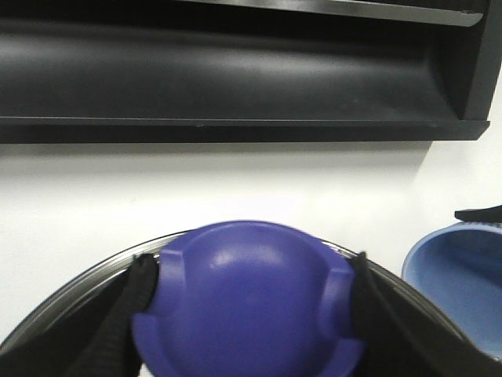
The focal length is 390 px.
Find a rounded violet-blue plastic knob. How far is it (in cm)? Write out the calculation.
Location: (252, 300)
Endpoints: (153, 299), (349, 299)
Size in the image = 349 - 153 = 196 px
Actual size: about 5.2 cm
Distance from the camera = focal length * actual size / size in the image = 390 * 5.2 / 196 = 10.3 cm
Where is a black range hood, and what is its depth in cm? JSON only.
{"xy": [183, 71], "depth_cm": 36.8}
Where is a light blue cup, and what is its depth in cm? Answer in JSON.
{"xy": [453, 265], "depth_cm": 26.0}
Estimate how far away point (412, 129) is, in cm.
41.1
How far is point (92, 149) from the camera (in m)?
0.391
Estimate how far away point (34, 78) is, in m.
0.332
